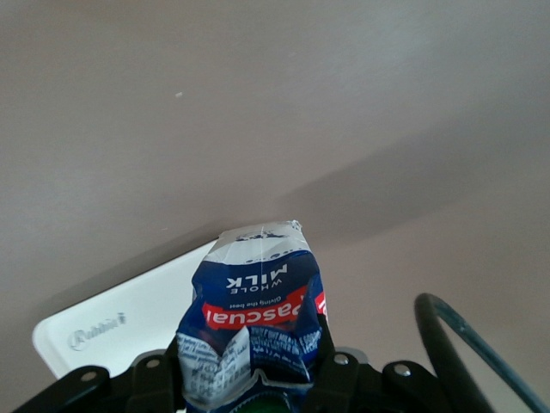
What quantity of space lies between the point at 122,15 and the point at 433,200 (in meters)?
0.41

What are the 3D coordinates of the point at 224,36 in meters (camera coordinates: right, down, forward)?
(-0.057, -0.187, 0.362)

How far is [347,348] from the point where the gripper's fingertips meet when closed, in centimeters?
33.3

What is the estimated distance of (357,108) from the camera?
0.38m

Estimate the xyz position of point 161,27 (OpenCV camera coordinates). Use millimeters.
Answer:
(-125, -195, 358)

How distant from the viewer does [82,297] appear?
1.387ft

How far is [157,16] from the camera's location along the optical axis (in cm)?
35.5

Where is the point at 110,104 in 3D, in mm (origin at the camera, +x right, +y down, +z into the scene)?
(-188, -117, 373)

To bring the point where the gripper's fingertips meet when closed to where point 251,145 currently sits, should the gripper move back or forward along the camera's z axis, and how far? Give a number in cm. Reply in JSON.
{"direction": "forward", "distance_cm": 22.4}

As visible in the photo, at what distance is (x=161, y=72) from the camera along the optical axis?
36.7 centimetres

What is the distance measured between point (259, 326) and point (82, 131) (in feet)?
1.21

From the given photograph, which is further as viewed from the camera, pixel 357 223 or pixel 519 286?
pixel 519 286

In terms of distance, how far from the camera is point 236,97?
37.6cm

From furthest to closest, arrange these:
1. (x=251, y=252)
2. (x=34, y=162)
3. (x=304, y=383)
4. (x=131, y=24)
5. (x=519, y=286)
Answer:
(x=519, y=286) > (x=34, y=162) > (x=131, y=24) > (x=251, y=252) > (x=304, y=383)

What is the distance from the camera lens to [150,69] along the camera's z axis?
1.202 ft

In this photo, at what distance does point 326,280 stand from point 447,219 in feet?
0.56

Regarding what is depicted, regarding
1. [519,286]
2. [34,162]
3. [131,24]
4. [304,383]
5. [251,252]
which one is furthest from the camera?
[519,286]

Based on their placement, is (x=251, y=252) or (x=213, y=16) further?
(x=213, y=16)

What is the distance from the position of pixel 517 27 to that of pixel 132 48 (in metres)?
0.43

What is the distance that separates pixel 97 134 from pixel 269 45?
0.22 metres

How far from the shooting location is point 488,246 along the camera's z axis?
42.5 cm

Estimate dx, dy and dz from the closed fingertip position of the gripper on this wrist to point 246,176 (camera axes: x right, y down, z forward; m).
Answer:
(-0.026, -0.097, 0.232)

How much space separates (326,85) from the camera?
0.38m

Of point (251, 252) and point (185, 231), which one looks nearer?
point (251, 252)

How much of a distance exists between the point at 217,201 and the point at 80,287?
0.691 ft

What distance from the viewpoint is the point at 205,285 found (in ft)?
0.42

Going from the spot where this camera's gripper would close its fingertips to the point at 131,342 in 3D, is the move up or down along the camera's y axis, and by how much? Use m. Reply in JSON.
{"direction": "down", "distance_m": 0.117}
